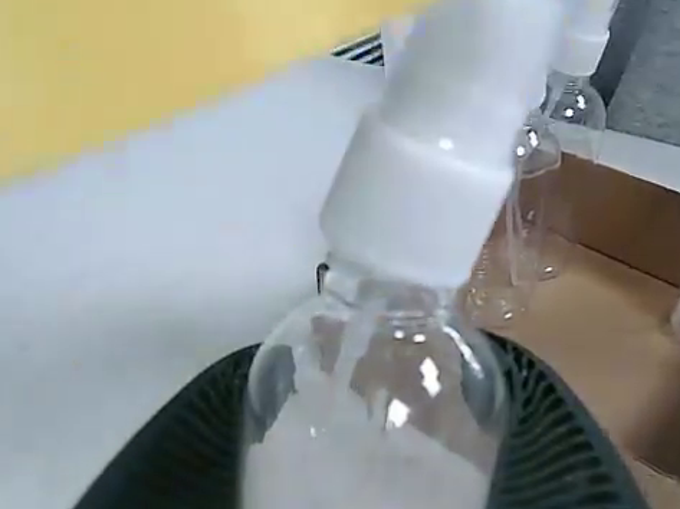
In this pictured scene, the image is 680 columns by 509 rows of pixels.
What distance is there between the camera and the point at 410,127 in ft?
0.277

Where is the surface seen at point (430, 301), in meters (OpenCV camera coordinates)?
(0.013, 0.007, 0.096)

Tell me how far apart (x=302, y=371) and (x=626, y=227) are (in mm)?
276

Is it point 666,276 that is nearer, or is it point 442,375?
point 442,375

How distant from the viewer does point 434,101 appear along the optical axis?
0.083 metres

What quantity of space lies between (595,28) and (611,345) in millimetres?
139

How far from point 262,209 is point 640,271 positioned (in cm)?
20.7

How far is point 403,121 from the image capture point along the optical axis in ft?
0.279

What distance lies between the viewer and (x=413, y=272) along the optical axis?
9.0cm

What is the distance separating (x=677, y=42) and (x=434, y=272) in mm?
400

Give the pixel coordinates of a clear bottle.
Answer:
[373, 439]

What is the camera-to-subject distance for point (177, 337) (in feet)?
0.951

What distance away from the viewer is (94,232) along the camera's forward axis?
34.8 cm

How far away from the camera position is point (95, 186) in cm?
38.4

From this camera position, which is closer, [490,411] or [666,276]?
[490,411]

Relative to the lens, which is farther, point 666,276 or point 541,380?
point 666,276

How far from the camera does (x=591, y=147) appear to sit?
1.020 ft

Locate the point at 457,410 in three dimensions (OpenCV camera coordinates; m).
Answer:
(0.018, 0.024, 0.101)
